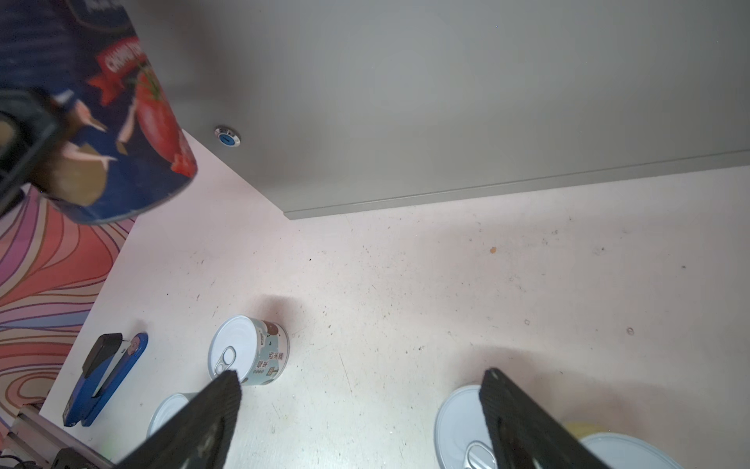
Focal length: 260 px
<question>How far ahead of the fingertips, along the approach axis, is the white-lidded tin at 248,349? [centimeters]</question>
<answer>15.4</answer>
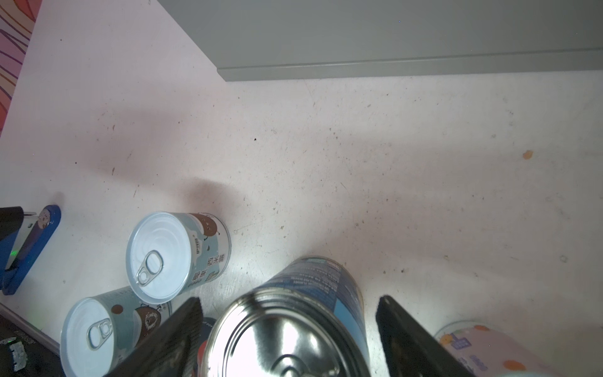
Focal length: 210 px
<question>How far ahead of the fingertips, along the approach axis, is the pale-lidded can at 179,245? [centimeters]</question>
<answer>8.4</answer>
